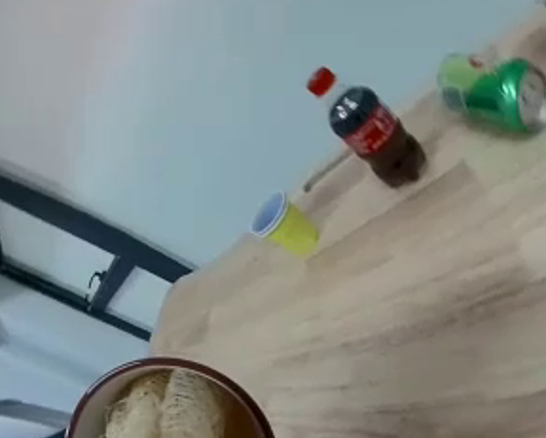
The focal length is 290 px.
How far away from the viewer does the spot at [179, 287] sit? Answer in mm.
Roughly 838 mm from the viewpoint.
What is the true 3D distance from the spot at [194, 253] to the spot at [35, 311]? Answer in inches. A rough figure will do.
Close to 50 in.
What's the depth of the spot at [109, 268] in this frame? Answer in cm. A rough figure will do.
Roughly 133 cm.
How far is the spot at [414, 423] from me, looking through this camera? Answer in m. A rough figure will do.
0.20 m, roughly.
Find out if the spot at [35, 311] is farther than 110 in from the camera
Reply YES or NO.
NO
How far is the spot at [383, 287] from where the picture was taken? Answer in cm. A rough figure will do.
That's 31 cm.
